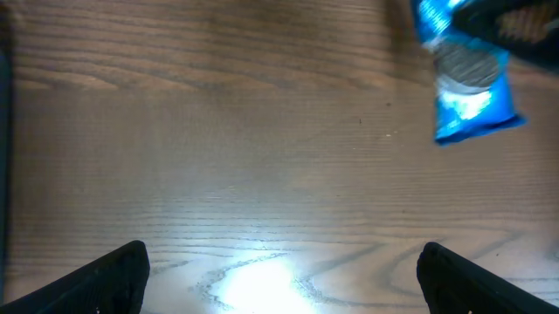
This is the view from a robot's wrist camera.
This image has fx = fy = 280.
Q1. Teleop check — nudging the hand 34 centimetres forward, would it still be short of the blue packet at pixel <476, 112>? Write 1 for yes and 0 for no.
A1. 0

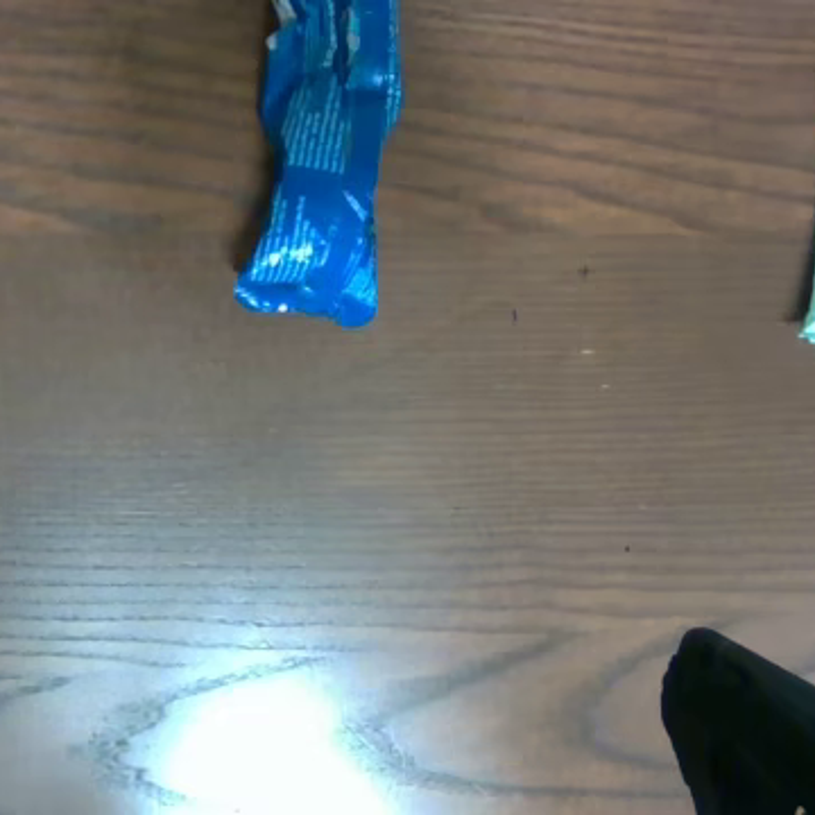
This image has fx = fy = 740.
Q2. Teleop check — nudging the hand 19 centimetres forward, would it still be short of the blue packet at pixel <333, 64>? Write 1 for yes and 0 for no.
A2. 1

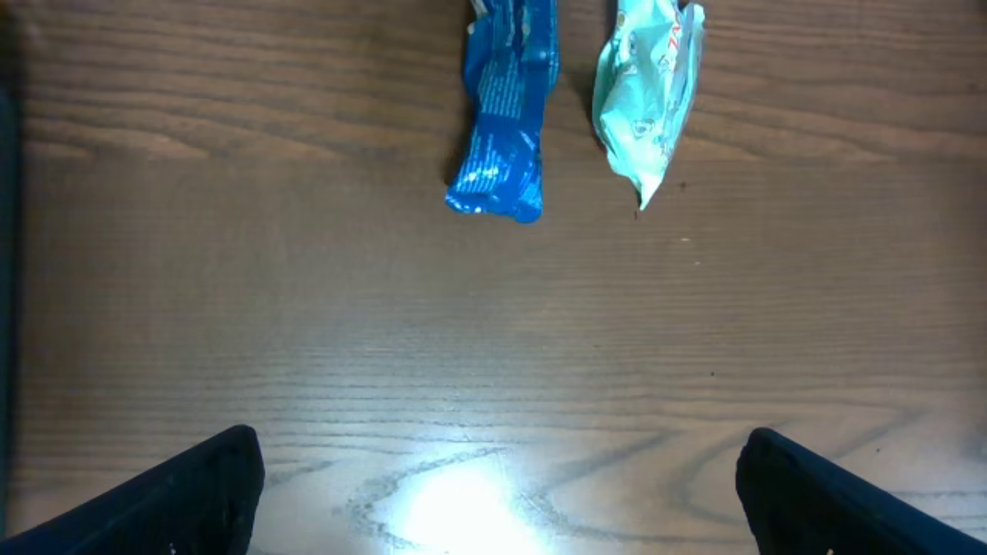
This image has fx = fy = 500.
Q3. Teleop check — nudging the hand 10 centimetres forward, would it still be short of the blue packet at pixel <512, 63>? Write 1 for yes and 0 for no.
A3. 1

